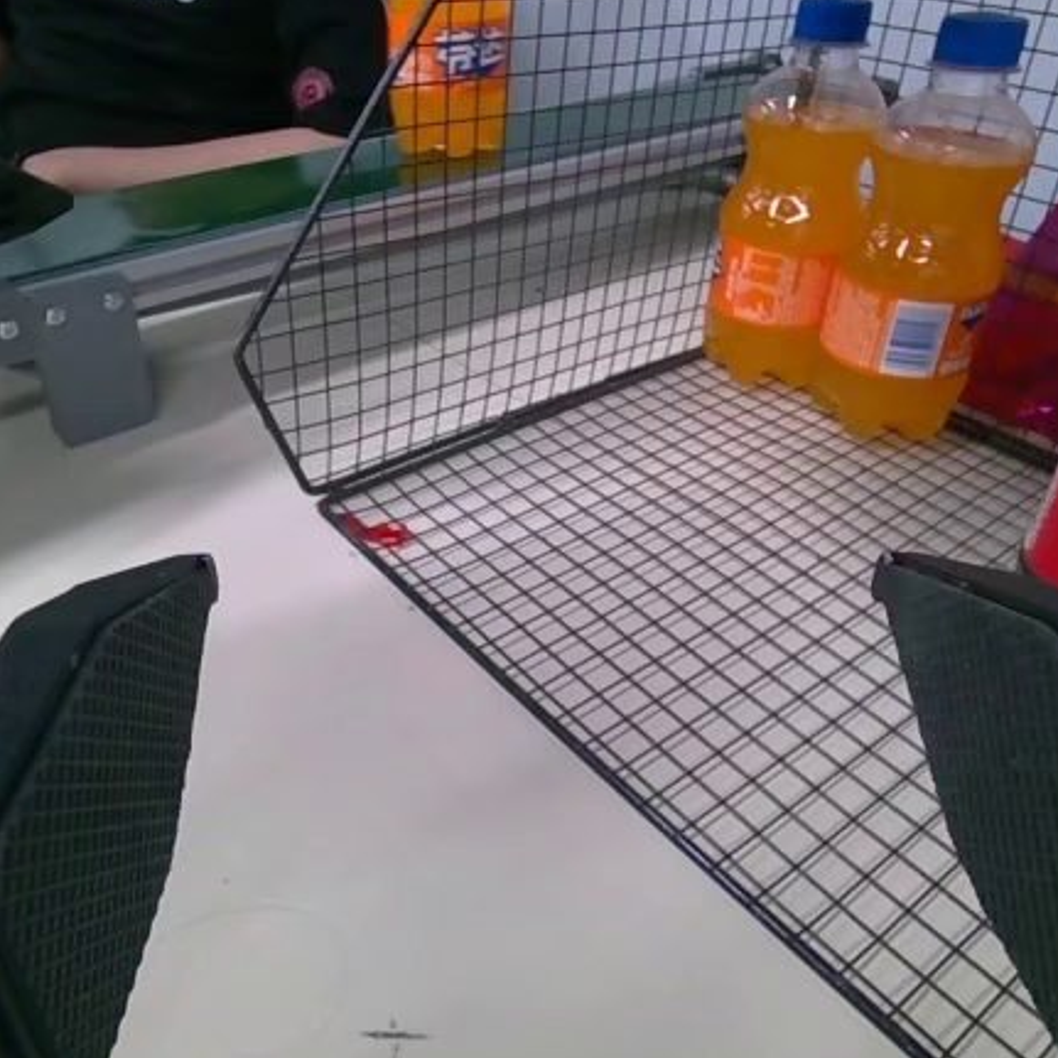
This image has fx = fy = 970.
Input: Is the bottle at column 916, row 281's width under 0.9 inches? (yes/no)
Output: No.
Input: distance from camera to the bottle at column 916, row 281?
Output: ~14.5 inches.
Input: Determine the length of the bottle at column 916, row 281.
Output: ~6.2 inches.
